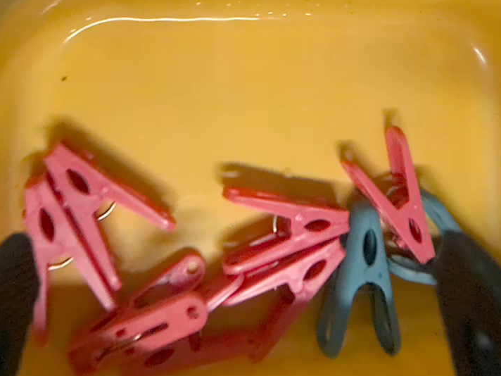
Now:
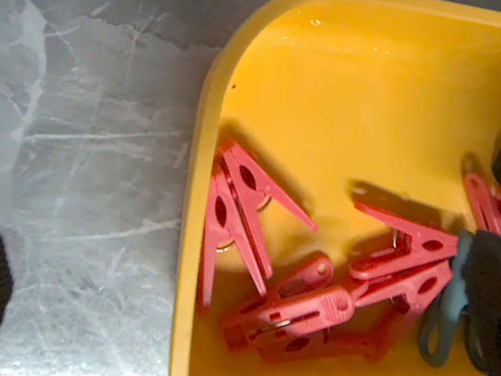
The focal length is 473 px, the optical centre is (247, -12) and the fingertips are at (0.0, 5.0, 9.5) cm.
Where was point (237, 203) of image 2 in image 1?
[68, 213]
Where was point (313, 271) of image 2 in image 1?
[181, 271]
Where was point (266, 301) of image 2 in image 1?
[115, 315]
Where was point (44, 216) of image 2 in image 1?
out of view
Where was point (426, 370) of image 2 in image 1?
[324, 361]
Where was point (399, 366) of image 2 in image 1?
[291, 361]
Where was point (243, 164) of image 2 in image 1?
[71, 168]
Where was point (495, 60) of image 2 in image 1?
[373, 8]
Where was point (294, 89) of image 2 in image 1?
[136, 70]
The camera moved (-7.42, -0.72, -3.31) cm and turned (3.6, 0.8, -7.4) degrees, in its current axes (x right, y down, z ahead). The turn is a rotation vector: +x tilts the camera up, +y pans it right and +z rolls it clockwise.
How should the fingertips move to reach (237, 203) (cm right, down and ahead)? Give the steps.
In image 1: (68, 213)
Lens distortion: small
Corrected for the turn = (68, 213) rotated by (-3.6, -0.8, 7.4) degrees = (24, 225)
Parallax in x = 24 − 237 = -213 px
Pixels from centre = 24 − 247 = -223 px
Depth = (focal length × move right − pixels from centre × move ahead) ÷ parallax = (473 × (-7.42) − (-223) × (-3.31)) ÷ (-213) = (-3509.66 − 738.13) ÷ (-213) = -4247.79 ÷ (-213) = 19.9 cm
Right of the camera ≈ -0.4 cm
Down from the camera ≈ 8.5 cm
From the fingertips = (right, down, depth) − fingertips = (-0.4, 8.5, 19.9) − (0.0, 5.0, 9.5) = (-0.4, 3.5, 10.4) cm
Is that point where the fingertips would close? no
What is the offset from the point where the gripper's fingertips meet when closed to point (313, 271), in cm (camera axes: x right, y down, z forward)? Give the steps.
In image 1: (181, 271)
Lens distortion: small
Corrected for the turn = (181, 271) rotated by (-3.6, -0.8, 7.4) degrees = (132, 302)
Parallax in x = 132 − 313 = -181 px
Pixels from centre = 132 − 247 = -115 px
Depth = (focal length × move right − pixels from centre × move ahead) ÷ parallax = (473 × (-7.42) − (-115) × (-3.31)) ÷ (-181) = (-3509.66 − 380.65) ÷ (-181) = -3890.31 ÷ (-181) = 21.5 cm
Right of the camera ≈ 3.0 cm
Down from the camera ≈ 12.1 cm
From the fingertips = (right, down, depth) − fingertips = (3.0, 12.1, 21.5) − (0.0, 5.0, 9.5) = (3.0, 7.1, 12.0) cm
Is that point where the fingertips would close? no
